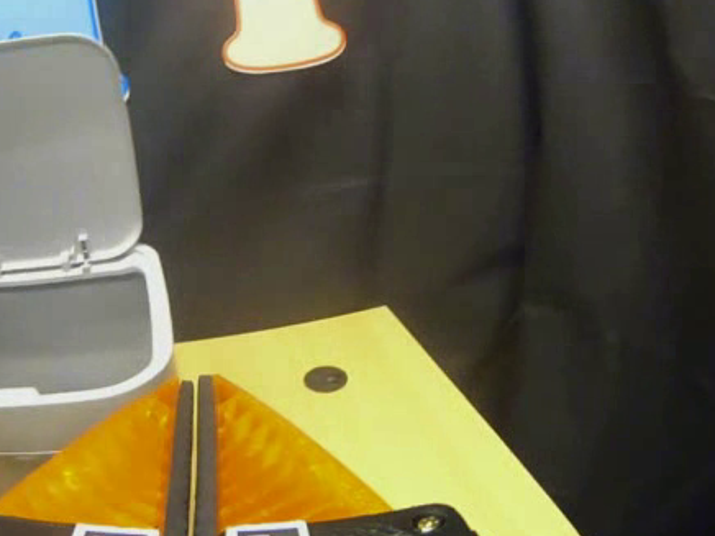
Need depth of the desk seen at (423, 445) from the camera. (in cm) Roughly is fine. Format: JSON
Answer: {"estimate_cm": 56}
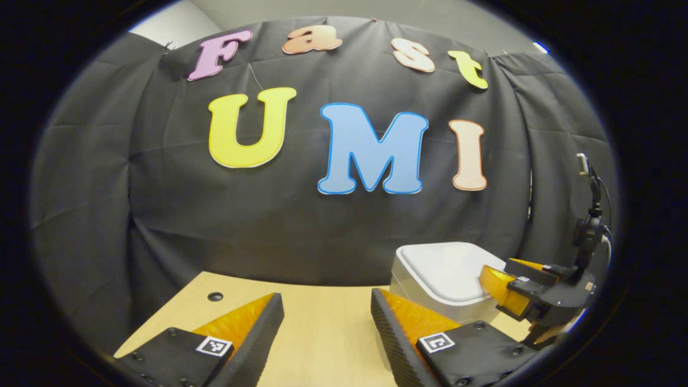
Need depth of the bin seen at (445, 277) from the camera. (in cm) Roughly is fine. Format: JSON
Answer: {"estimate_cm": 27}
